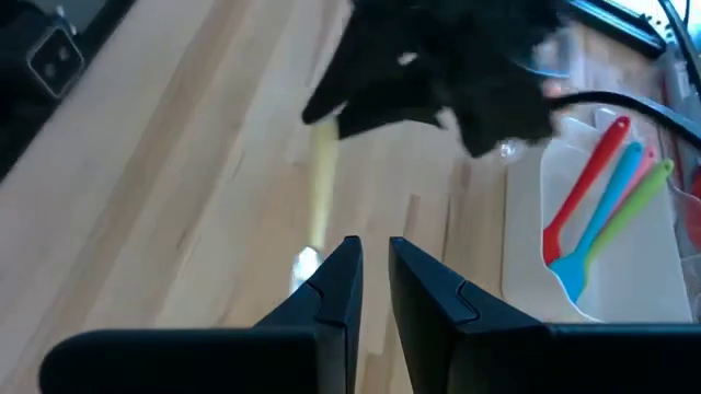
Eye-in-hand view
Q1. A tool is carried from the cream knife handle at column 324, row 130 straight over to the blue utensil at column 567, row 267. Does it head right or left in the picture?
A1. Right.

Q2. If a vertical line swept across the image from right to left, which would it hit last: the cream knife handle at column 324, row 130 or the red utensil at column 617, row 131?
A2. The cream knife handle.

